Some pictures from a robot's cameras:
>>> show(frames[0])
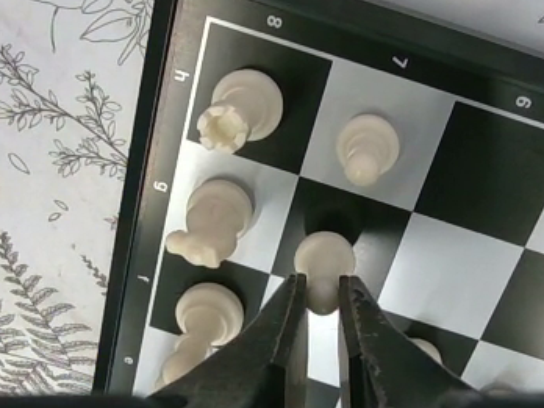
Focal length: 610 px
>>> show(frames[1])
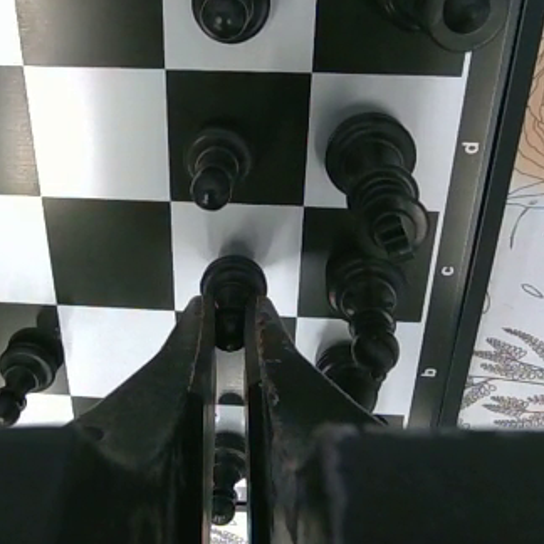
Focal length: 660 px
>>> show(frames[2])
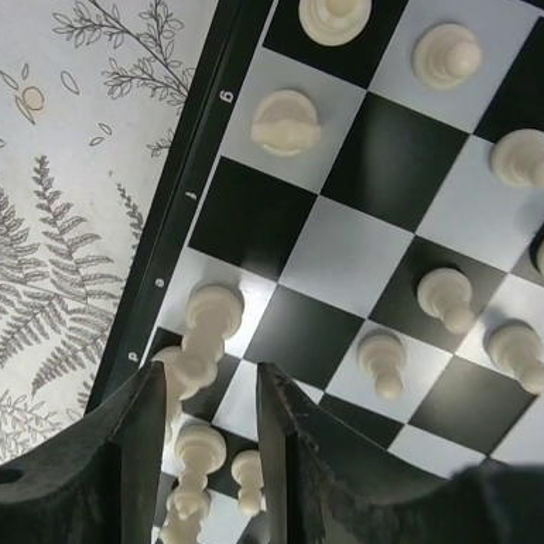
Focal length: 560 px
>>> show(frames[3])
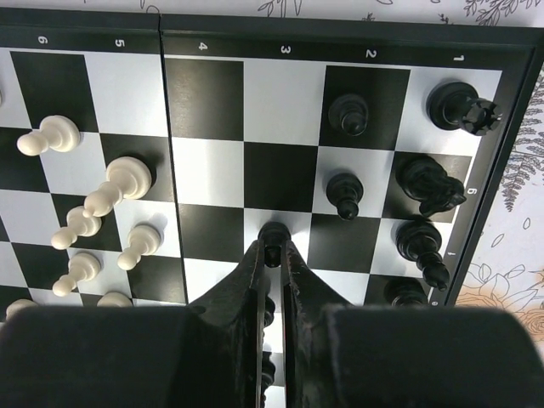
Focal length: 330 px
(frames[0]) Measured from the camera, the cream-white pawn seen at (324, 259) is 15.8 centimetres away.
